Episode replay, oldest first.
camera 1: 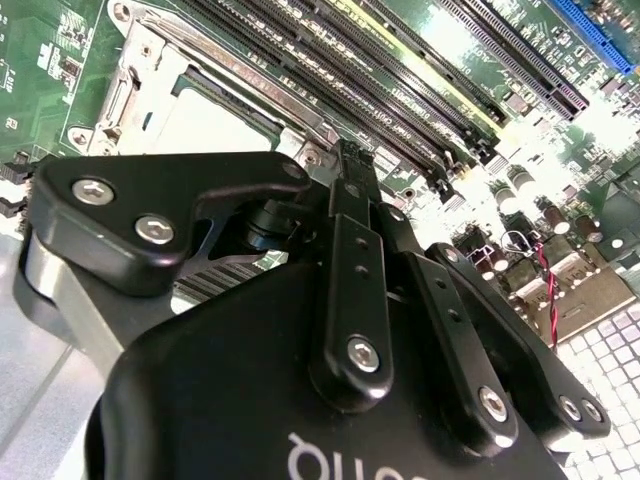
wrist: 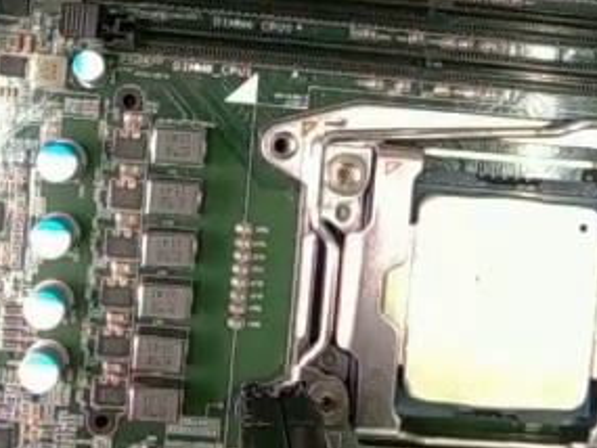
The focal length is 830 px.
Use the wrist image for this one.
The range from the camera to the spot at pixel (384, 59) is 6.8 inches.
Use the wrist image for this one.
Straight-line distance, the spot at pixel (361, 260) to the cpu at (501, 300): 1.2 inches.
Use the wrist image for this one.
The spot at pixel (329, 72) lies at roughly 6.8 inches from the camera.
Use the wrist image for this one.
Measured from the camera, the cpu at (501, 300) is 6.9 inches away.
